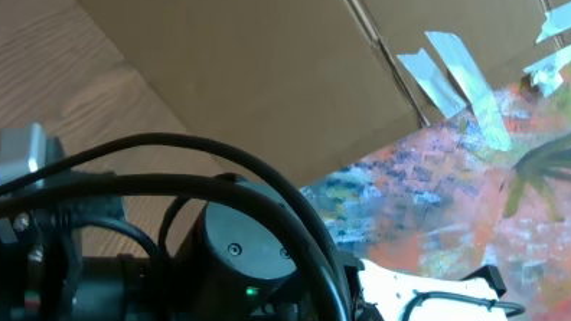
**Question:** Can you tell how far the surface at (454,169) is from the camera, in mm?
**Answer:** 1021

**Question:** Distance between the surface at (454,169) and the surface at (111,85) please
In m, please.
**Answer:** 0.719

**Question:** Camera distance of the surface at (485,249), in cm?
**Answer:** 112.6

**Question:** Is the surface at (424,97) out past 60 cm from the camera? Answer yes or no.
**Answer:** yes

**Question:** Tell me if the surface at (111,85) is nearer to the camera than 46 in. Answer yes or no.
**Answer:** yes

